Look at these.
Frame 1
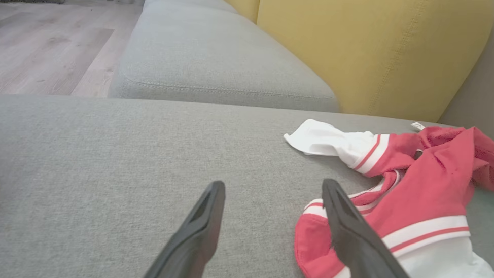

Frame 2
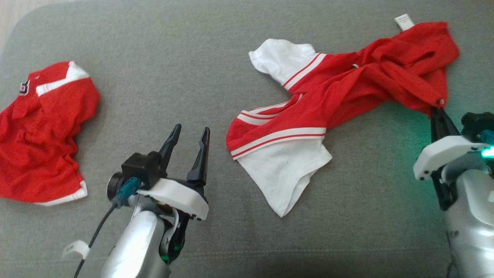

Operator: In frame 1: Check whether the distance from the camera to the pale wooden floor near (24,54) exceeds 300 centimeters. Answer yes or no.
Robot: No.
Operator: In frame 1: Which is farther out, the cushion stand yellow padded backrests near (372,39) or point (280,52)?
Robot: point (280,52)
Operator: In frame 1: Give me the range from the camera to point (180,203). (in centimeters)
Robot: 20.8
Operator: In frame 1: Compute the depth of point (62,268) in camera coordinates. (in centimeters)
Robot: 15.4
